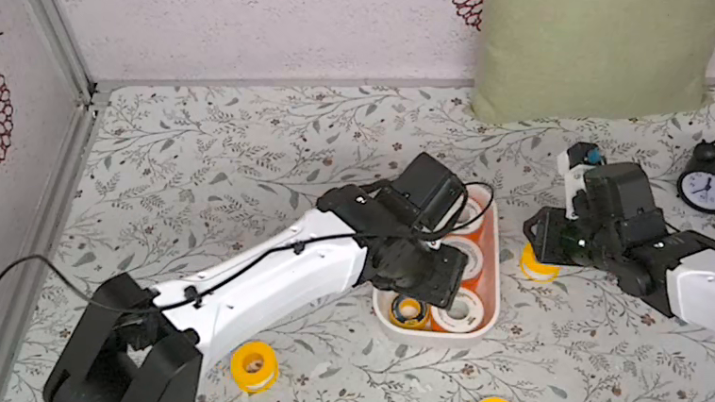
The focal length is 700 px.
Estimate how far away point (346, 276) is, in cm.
60.0
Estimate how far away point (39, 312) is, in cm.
96.9
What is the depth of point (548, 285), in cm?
98.7
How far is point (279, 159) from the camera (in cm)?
113.6
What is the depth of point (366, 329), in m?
0.949
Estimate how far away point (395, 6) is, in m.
1.177
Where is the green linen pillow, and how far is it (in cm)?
(565, 30), 103.5 cm
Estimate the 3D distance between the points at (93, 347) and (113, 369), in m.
0.029
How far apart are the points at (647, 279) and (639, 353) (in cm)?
30.8
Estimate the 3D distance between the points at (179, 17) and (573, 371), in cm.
82.1
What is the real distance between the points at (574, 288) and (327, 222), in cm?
52.2
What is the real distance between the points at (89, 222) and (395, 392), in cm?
53.0
